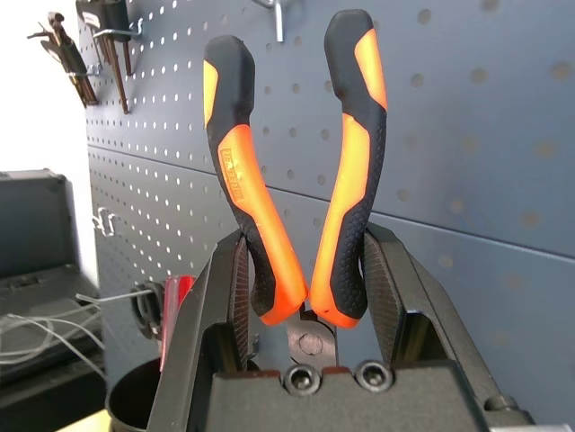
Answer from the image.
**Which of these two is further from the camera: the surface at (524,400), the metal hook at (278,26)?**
I think the metal hook at (278,26).

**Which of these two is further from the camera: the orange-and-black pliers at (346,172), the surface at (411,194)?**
I think the surface at (411,194).

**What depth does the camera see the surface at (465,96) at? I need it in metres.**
I'd estimate 0.141 metres.

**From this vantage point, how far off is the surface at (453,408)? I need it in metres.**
Depth: 0.054 metres.

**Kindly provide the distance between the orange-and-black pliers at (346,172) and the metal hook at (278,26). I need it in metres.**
~0.151 metres

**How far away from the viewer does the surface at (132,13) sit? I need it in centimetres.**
That's 36.2 centimetres.

